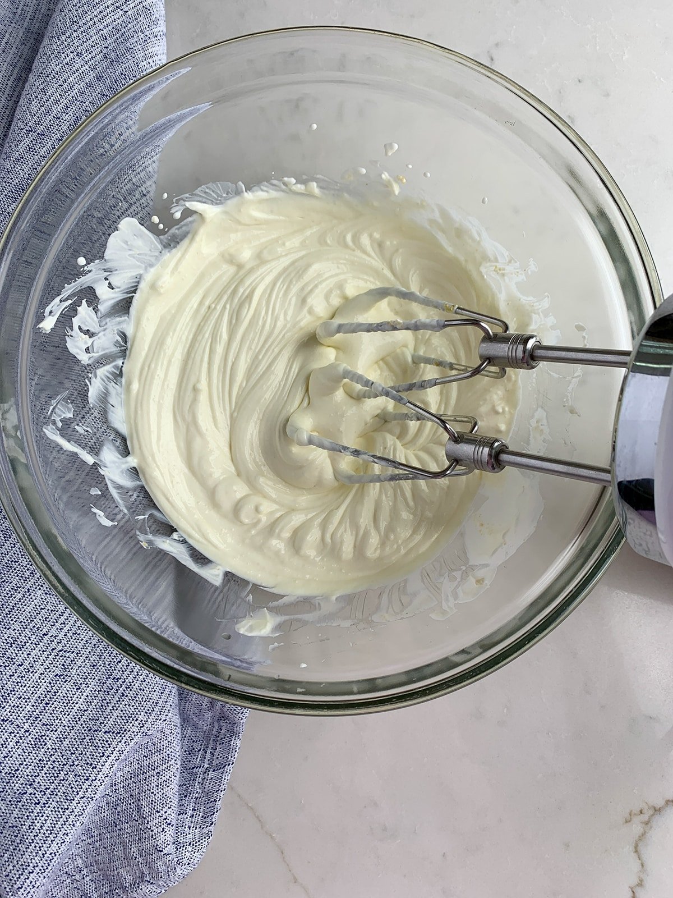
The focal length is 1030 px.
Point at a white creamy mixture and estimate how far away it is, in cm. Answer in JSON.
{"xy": [289, 380], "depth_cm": 39.1}
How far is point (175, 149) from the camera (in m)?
0.374
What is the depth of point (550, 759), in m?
0.408
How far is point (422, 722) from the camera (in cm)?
41.1
